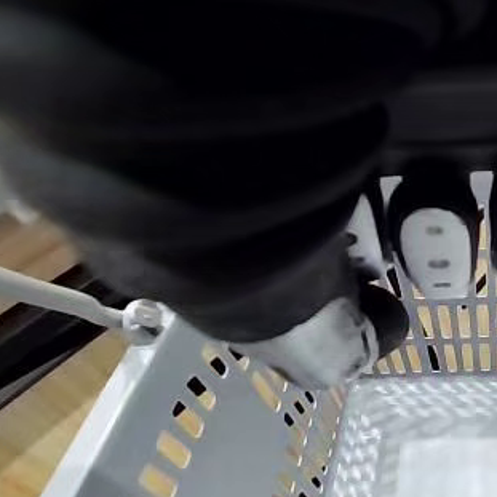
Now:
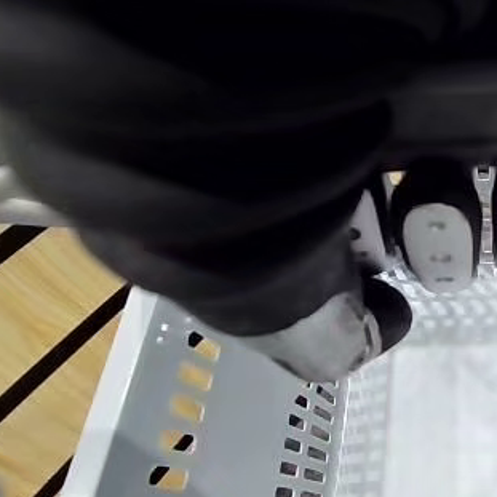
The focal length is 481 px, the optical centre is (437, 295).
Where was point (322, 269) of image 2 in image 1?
on the gripper
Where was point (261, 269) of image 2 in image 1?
on the gripper
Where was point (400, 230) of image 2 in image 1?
on the gripper
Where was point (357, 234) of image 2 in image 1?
on the gripper
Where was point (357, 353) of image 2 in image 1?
on the gripper
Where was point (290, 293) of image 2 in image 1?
on the gripper
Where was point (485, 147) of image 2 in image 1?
on the gripper
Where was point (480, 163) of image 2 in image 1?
on the gripper
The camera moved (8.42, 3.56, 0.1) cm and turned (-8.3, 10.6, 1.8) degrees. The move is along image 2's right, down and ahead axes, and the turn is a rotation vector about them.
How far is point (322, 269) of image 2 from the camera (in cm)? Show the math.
In image 1: it moves with the camera, so can't triangulate
Depth by eye ≈ 7.1 cm
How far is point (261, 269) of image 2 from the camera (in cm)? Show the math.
In image 1: it moves with the camera, so can't triangulate
Depth by eye ≈ 6.3 cm
